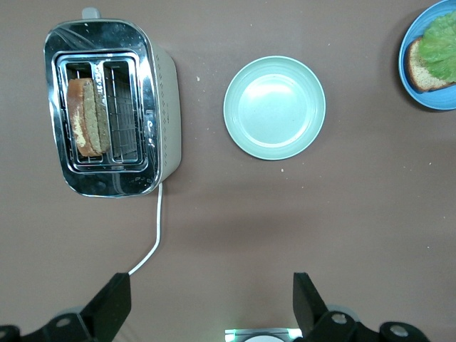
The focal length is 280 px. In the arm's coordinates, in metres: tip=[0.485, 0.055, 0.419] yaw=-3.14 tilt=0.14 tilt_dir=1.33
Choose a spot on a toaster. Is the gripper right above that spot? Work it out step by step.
Toaster: pixel (110, 51)
Where the gripper would land: (232, 158)
Gap right in the picture ~ -0.157 m
Gap up in the picture ~ 0.178 m
Picture right, in the arm's axes = (cos(yaw), sin(yaw)) = (cos(-3.14), sin(-3.14)) = (-1.000, -0.002)
Picture up, in the arm's axes = (-sin(yaw), cos(yaw)) = (0.002, -1.000)
Move = gap right * picture right + gap up * picture up = -0.157 * (-1.000, -0.002) + 0.178 * (0.002, -1.000) = (0.157, -0.178) m
Goal = tip + move = (0.485, 0.055) + (0.157, -0.178) = (0.642, -0.123) m
Distance to move = sqrt(0.157**2 + (-0.178)**2) = 0.237 m
Lined up (within 0.02 m)? 0.237 >= 0.02, so no
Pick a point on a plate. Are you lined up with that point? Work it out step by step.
Plate: pixel (274, 105)
Where the gripper would land: (232, 158)
Gap right in the picture ~ 0.087 m
Gap up in the picture ~ 0.106 m
Picture right, in the arm's axes = (cos(yaw), sin(yaw)) = (cos(-3.14), sin(-3.14)) = (-1.000, -0.002)
Picture up, in the arm's axes = (-sin(yaw), cos(yaw)) = (0.002, -1.000)
Move = gap right * picture right + gap up * picture up = 0.087 * (-1.000, -0.002) + 0.106 * (0.002, -1.000) = (-0.087, -0.106) m
Goal = tip + move = (0.485, 0.055) + (-0.087, -0.106) = (0.398, -0.051) m
Distance to move = sqrt((-0.087)**2 + (-0.106)**2) = 0.137 m
Lined up (within 0.02 m)? 0.137 >= 0.02, so no
